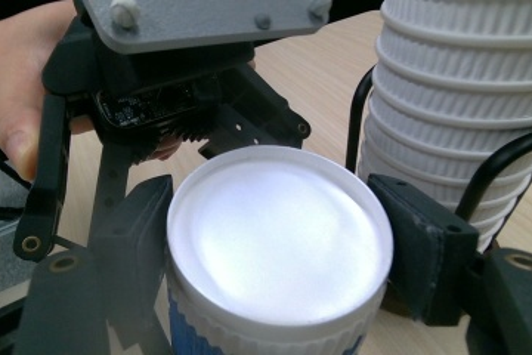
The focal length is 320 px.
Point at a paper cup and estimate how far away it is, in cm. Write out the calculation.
Position in the image: (278, 228)
Edges: (170, 250), (392, 250)
Size in the image = 392 − 170 = 222 px
True size ≈ 5.0 cm
Depth = focal length × true size ÷ size in the image = 320 × 5.0 ÷ 222 = 7.2 cm
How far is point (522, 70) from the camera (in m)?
0.105
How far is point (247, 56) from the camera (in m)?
0.100
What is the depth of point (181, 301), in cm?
7.1
